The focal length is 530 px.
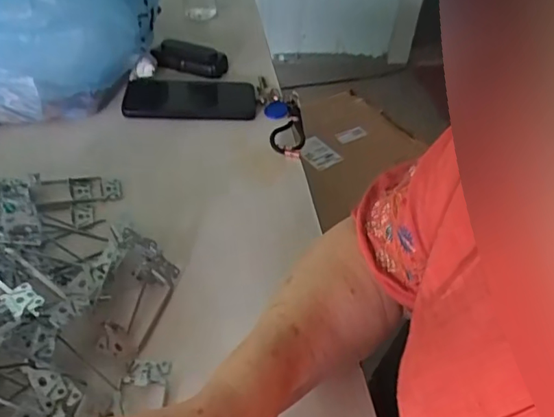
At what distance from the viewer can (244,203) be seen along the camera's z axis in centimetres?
58.8

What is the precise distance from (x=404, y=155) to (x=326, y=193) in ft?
0.77

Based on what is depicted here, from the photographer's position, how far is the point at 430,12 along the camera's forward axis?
81.96 inches

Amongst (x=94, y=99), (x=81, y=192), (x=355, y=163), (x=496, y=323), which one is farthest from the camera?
(x=355, y=163)

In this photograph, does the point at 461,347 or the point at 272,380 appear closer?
the point at 461,347

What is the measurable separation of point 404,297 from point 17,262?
308 mm

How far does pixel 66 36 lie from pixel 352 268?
0.44 meters

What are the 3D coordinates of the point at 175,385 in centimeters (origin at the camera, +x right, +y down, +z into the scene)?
(-8.0, 13.8, 42.0)

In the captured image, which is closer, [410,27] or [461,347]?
[461,347]

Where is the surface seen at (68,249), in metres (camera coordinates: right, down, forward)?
(-0.179, 0.035, 0.460)

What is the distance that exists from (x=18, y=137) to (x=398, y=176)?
17.43 inches

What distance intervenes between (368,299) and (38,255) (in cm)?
27.8

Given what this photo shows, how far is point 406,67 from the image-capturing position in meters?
2.09

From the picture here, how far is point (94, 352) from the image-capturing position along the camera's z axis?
0.41 metres

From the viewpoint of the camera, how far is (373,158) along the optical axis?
1.27m

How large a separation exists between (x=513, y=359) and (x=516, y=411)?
0.076ft

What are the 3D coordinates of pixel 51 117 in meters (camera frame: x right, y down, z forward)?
(-0.268, -0.109, 0.637)

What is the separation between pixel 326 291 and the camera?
38.6 cm

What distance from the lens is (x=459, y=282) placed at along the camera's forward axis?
0.29 m

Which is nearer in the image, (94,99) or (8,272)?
(8,272)

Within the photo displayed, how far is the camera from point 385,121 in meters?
1.32

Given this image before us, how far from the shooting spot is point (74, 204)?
1.786 feet

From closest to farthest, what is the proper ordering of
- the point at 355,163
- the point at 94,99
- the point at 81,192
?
1. the point at 81,192
2. the point at 94,99
3. the point at 355,163
